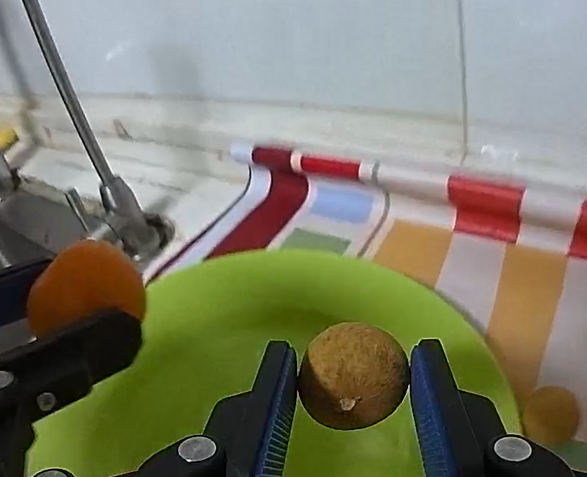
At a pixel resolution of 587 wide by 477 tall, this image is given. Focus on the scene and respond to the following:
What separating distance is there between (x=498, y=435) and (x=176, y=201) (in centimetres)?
33.8

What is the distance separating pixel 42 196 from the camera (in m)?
0.479

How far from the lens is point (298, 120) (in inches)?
13.04

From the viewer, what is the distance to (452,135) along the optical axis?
0.903ft

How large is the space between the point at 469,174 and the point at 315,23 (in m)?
0.126

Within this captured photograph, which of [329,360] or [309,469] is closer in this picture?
[329,360]

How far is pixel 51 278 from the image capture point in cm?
14.4

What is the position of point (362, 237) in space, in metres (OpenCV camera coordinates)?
(0.042, 0.000, 0.306)

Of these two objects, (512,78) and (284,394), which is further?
(512,78)

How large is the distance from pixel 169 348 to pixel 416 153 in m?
0.177

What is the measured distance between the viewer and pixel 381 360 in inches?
4.37

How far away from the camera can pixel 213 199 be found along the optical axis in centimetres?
37.6

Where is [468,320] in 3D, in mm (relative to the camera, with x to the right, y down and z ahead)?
(88, 42, 240)

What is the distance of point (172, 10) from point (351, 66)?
0.474 feet

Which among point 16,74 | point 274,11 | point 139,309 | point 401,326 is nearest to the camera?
point 139,309

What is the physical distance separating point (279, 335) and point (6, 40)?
1.628 feet

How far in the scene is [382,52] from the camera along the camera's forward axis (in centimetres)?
26.5

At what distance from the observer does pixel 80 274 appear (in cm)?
14.4

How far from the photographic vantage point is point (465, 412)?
8.8 centimetres

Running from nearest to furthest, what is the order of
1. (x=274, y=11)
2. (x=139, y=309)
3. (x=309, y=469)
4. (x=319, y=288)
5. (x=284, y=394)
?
(x=284, y=394) < (x=139, y=309) < (x=309, y=469) < (x=319, y=288) < (x=274, y=11)

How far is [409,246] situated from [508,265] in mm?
60

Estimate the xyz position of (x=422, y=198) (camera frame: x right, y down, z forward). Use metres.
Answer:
(0.076, -0.024, 0.289)

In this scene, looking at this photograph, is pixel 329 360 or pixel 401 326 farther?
pixel 401 326
